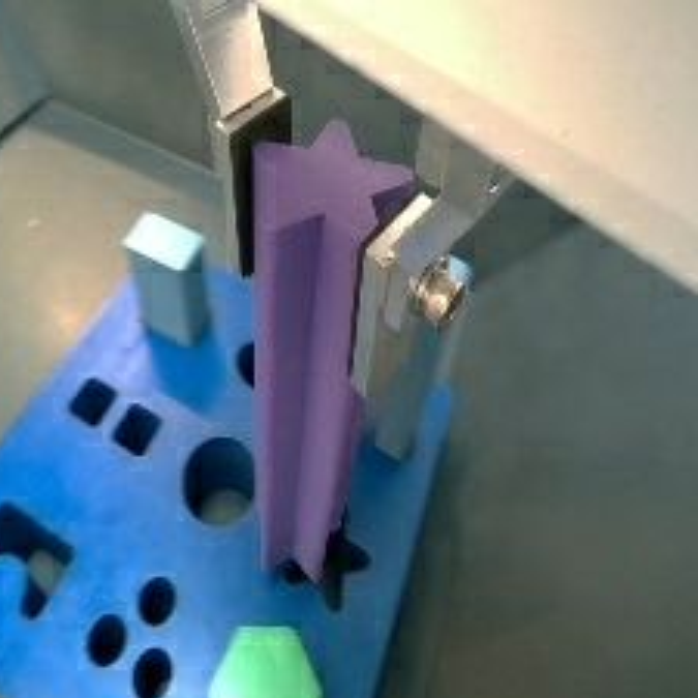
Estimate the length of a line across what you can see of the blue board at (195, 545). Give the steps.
Physical size ≈ 22.8 cm
Edges: (2, 443), (385, 646)
Apparent size = √((385 - 2)² + (646 - 443)²) = 433 px
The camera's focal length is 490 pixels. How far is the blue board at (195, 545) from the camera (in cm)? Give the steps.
Depth = focal length · physical size / apparent size = 490 · 22.8 / 433 = 25.8 cm
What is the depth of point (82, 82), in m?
0.50
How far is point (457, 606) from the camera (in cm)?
25.5
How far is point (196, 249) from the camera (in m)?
0.28
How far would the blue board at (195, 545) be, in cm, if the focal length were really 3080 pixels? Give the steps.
Depth = focal length · physical size / apparent size = 3080 · 22.8 / 433 = 162.2 cm
